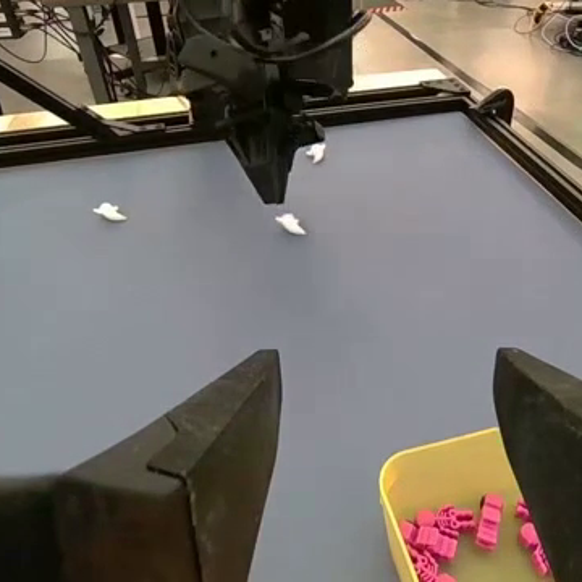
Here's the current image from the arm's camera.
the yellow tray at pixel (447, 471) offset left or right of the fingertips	5 cm right.
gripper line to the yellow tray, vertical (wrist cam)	14 cm down.
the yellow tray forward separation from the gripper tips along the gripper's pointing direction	14 cm.
